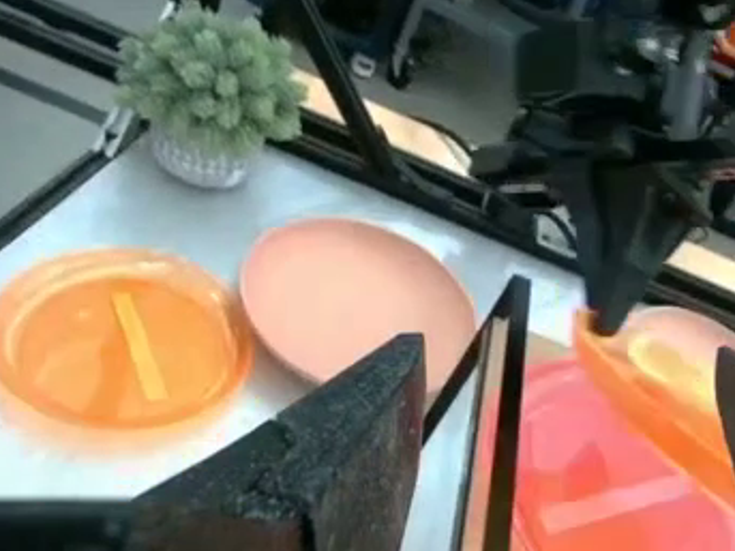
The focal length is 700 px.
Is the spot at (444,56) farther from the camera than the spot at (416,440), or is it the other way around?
spot at (444,56)
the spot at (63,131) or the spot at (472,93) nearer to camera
spot at (63,131)
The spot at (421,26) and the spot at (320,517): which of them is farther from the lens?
spot at (421,26)
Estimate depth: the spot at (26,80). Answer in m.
2.2
